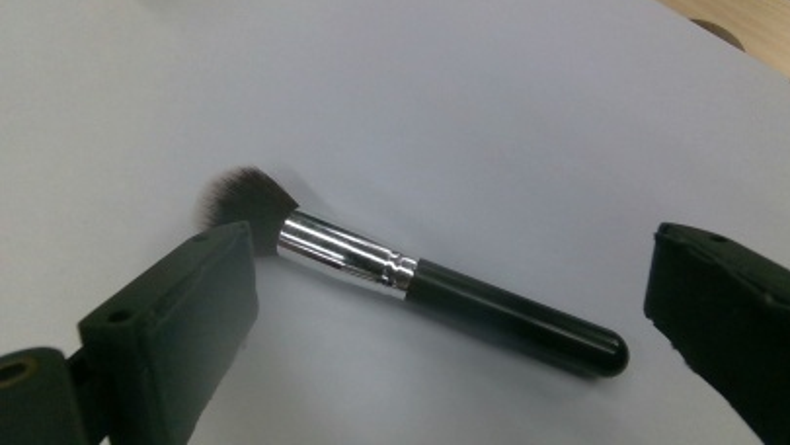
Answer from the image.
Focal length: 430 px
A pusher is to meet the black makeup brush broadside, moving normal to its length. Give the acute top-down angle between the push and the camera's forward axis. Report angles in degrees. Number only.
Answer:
26
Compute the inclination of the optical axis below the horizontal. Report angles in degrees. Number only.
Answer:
65
